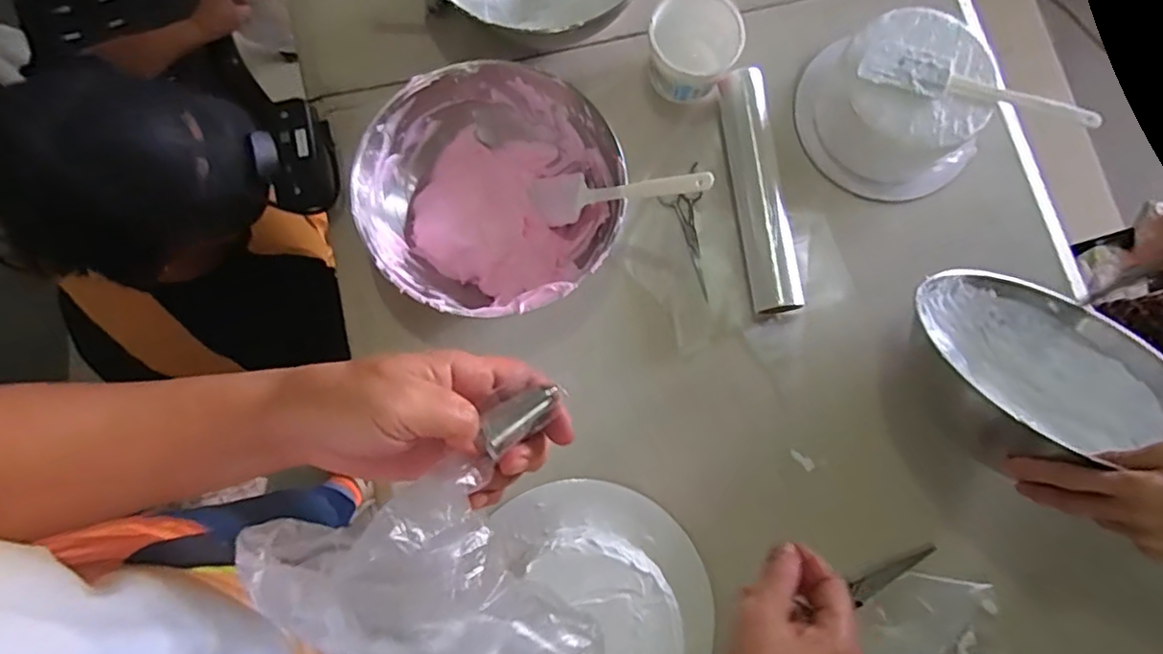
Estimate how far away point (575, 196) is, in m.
0.546
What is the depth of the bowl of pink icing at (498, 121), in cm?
59.5
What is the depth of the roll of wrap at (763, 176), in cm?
63.8
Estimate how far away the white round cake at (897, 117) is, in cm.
62.1
